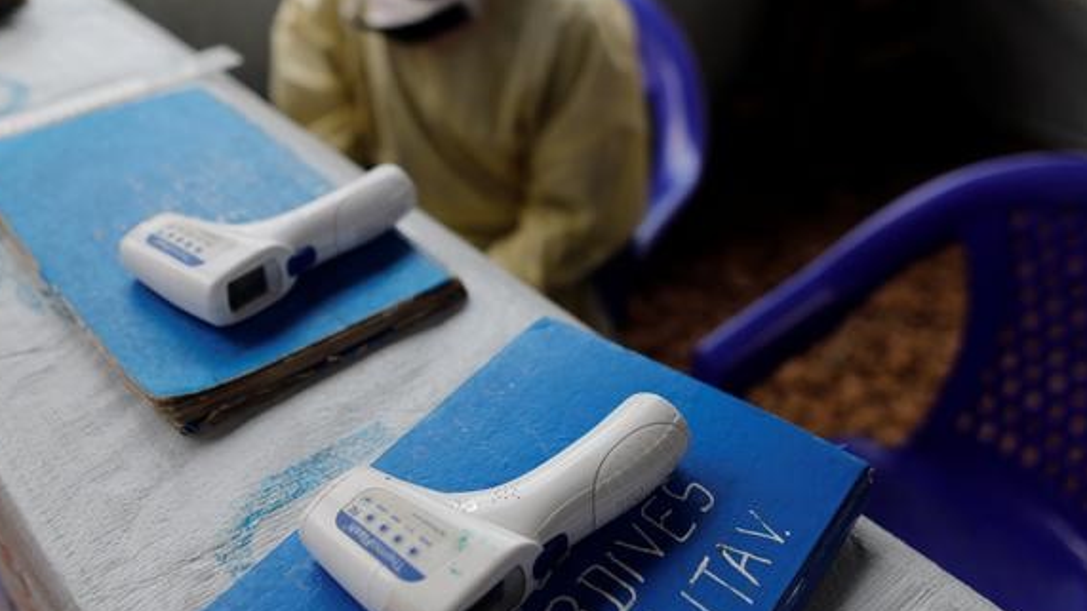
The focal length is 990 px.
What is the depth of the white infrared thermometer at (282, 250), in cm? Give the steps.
Edge pixels: (121, 264), (416, 199)
Actual span ≈ 21.2 cm
Apparent span = sqrt((416 - 121)^2 + (264 - 199)^2) = 302 px
Depth = focal length * actual span / apparent span = 990 * 21.2 / 302 = 69.5 cm
